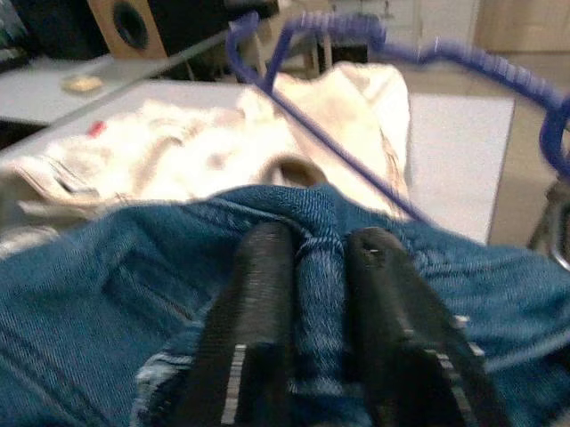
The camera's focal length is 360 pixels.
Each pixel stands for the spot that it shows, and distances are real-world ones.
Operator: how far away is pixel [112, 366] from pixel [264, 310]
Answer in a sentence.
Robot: Pixel [264, 310] and pixel [112, 366] are 67 millimetres apart.
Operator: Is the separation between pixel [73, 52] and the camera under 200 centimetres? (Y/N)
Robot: Y
